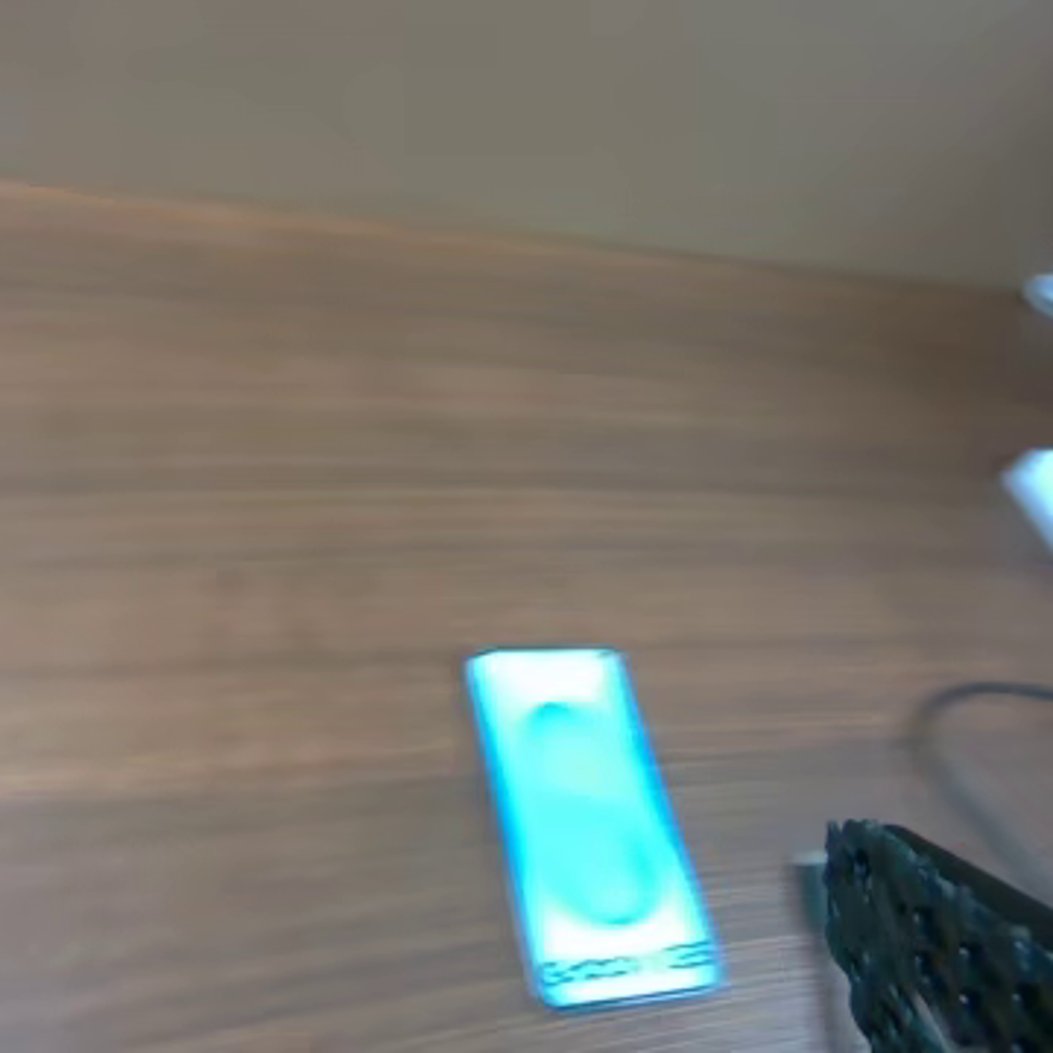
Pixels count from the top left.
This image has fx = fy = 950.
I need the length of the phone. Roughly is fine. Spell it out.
One hundred forty-one millimetres
